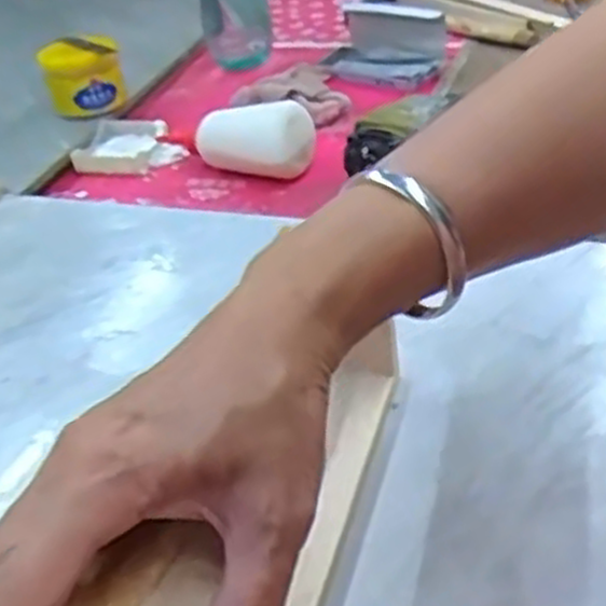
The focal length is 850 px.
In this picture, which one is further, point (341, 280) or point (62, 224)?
point (62, 224)

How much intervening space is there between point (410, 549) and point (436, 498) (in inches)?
1.25

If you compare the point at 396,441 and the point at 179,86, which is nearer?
the point at 396,441

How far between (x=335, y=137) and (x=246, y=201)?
117 mm

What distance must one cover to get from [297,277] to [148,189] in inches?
19.58

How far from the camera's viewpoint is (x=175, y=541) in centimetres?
28.9

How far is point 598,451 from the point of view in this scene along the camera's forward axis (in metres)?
0.433

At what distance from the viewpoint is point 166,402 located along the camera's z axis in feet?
0.869

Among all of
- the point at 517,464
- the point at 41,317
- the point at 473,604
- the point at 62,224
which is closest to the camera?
the point at 473,604

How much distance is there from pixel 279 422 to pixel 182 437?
3.1 centimetres

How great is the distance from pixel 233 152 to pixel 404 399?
13.33 inches

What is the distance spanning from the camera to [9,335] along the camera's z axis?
0.567 m

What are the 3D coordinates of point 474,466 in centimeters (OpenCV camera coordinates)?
(8.7, 8.3, 43.9)

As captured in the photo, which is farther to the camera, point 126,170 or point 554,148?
point 126,170

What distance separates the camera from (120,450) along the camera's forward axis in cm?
25.2

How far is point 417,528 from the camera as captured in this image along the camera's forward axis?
16.15 inches

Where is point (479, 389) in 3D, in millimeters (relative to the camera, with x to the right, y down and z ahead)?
(98, 48, 482)

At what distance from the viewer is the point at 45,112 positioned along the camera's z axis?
88.0 centimetres

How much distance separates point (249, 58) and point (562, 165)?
72.3 cm

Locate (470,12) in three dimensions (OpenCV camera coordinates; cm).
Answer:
(18.3, -31.6, 92.5)

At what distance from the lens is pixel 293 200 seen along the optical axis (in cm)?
70.0

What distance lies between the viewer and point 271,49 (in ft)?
3.161

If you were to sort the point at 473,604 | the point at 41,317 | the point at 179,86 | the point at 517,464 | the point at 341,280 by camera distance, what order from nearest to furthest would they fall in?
the point at 341,280 < the point at 473,604 < the point at 517,464 < the point at 41,317 < the point at 179,86
